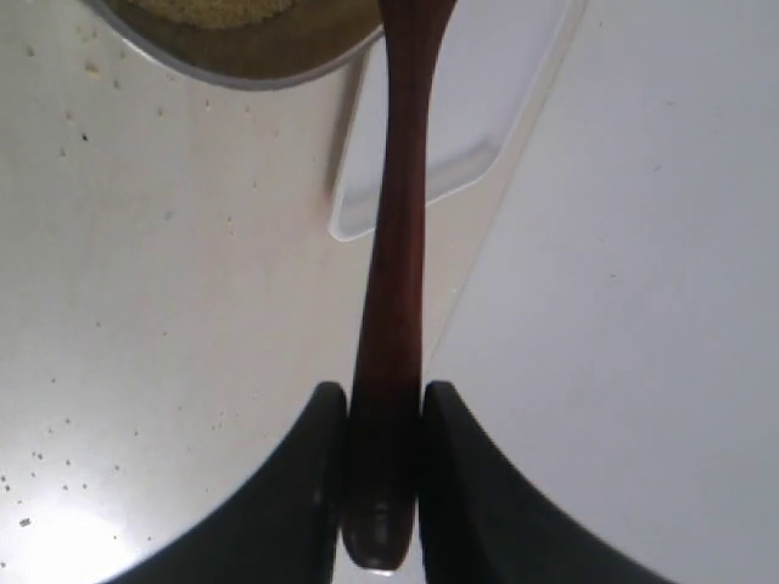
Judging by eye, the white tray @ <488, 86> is 410 mm from the camera.
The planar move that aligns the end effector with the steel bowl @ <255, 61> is 35 mm to the left and 67 mm up.
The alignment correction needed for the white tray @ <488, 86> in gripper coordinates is 73 mm to the right and 43 mm up.
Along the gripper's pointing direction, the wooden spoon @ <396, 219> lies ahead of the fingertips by 7 mm.
